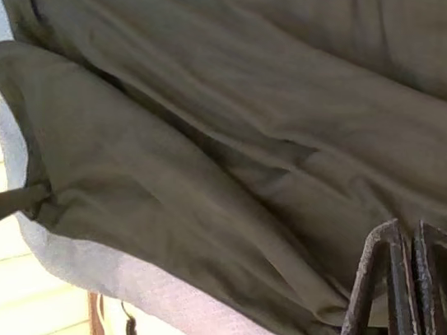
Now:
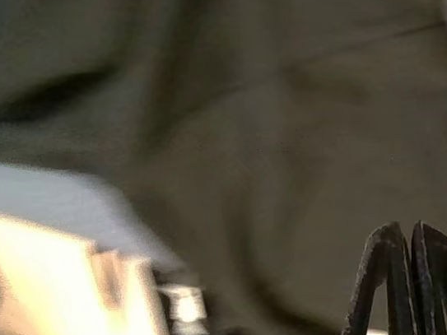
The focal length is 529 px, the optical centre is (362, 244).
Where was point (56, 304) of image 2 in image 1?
out of view
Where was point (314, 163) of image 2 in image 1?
out of view
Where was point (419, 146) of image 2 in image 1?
out of view
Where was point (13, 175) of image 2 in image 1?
out of view
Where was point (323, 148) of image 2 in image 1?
out of view
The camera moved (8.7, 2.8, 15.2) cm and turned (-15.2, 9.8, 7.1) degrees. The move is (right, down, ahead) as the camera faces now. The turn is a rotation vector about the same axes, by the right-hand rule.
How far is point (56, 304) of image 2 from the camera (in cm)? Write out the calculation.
In image 1: out of view, so can't triangulate
Depth by eye ≈ 136.9 cm
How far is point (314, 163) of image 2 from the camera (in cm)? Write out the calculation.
In image 1: out of view, so can't triangulate
Depth by eye ≈ 21.4 cm
